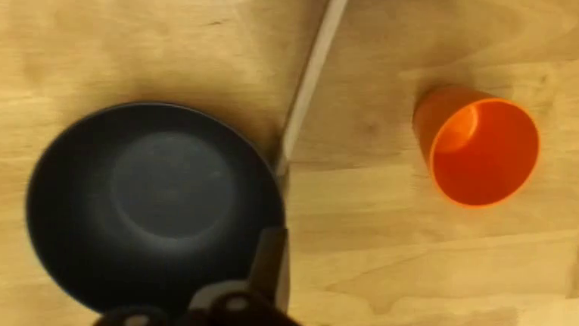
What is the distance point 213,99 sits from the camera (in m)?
0.426

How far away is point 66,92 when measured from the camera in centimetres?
42.0

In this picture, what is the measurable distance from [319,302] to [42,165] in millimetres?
253

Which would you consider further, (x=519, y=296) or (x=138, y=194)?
(x=519, y=296)

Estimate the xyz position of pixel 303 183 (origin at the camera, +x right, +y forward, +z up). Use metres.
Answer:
(0.012, 0.453, -0.017)

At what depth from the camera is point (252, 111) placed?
1.412 feet

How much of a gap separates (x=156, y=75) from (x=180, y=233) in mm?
128

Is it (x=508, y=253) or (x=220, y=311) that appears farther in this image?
(x=508, y=253)

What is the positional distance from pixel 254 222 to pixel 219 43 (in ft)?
0.445

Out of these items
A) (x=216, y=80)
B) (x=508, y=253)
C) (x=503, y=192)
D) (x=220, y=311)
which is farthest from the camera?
(x=508, y=253)

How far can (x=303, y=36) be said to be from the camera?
0.412 meters

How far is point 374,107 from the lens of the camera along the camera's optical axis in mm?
433

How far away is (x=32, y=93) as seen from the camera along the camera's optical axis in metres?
0.420

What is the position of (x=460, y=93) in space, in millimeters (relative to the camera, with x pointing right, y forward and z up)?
(122, 390, 49)

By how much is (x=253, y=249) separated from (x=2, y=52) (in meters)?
0.224

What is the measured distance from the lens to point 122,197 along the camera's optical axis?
1.461 feet

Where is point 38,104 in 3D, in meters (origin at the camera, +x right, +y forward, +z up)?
(-0.181, 0.423, 0.042)

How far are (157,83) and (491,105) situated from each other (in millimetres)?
246

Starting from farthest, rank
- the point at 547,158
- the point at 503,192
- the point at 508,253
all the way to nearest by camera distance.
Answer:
1. the point at 508,253
2. the point at 547,158
3. the point at 503,192

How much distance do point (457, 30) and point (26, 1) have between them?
304 millimetres

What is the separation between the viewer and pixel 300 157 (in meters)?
0.444

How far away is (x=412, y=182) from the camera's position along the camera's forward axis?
457mm

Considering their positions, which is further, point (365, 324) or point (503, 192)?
point (365, 324)
